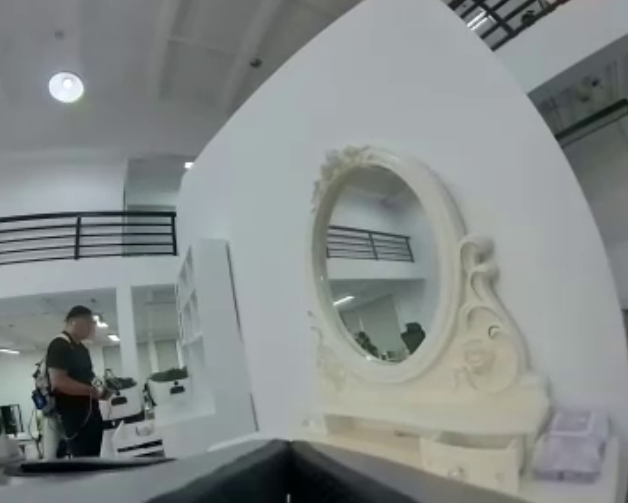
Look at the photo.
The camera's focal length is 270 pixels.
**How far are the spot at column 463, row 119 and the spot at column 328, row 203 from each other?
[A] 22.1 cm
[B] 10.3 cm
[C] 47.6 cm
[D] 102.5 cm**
[C] 47.6 cm

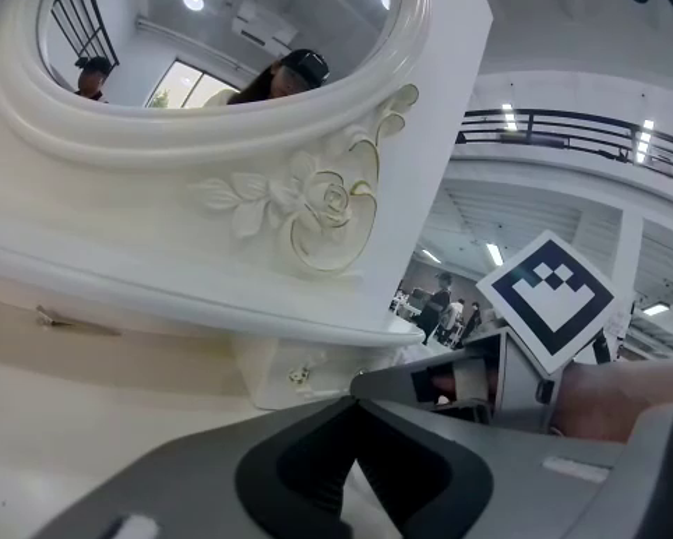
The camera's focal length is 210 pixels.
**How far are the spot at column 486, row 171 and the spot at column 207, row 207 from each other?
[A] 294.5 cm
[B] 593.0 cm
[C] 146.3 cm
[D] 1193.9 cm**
[A] 294.5 cm

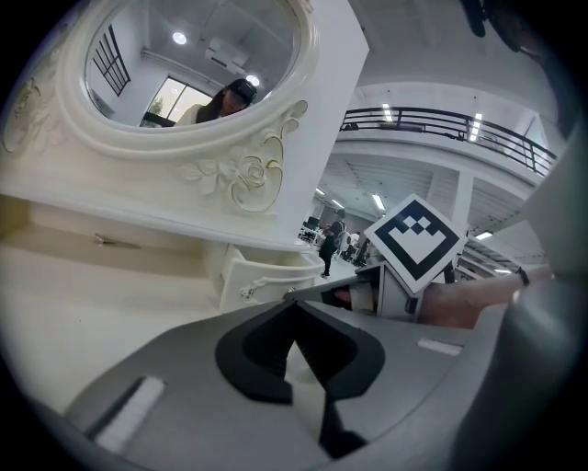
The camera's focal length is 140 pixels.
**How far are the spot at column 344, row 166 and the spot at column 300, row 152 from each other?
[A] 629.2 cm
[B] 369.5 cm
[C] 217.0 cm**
[B] 369.5 cm

